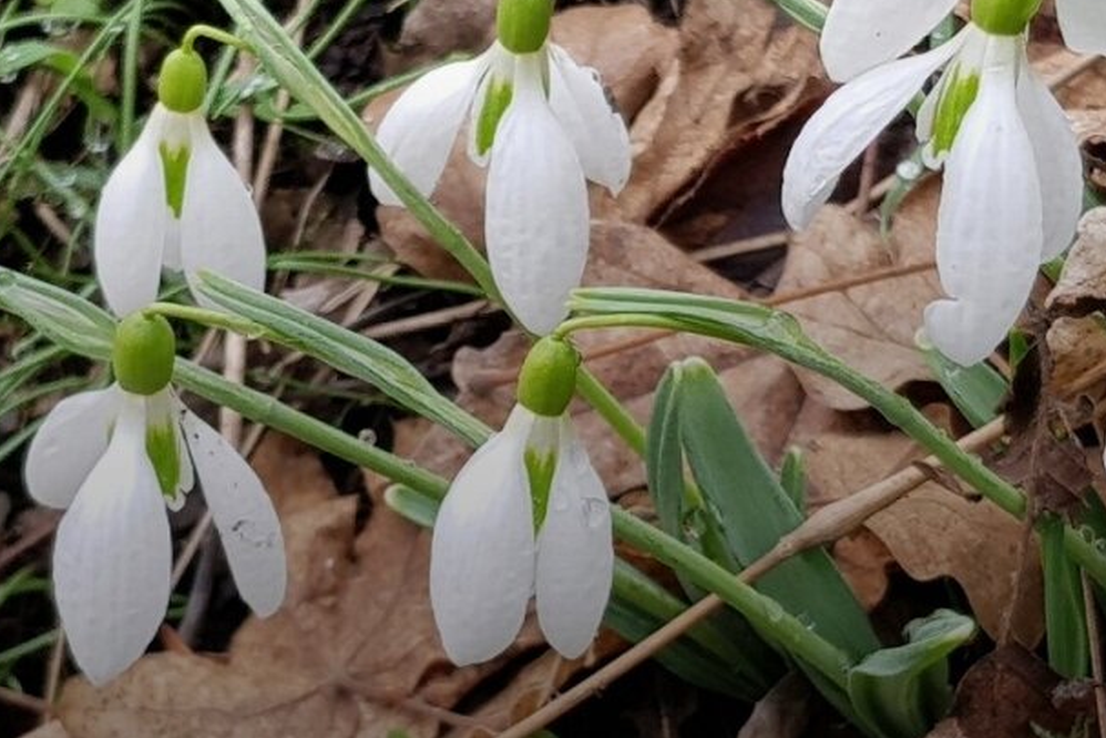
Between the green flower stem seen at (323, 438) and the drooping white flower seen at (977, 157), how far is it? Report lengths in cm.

9.4 centimeters.

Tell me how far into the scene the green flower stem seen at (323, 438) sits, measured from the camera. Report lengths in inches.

14.7 inches.

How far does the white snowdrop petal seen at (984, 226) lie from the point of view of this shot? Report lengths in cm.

32.2 centimeters.

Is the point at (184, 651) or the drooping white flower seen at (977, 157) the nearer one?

The drooping white flower seen at (977, 157).

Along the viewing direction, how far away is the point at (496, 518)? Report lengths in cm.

34.7 centimeters.

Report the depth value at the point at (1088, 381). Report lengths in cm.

41.2 centimeters.

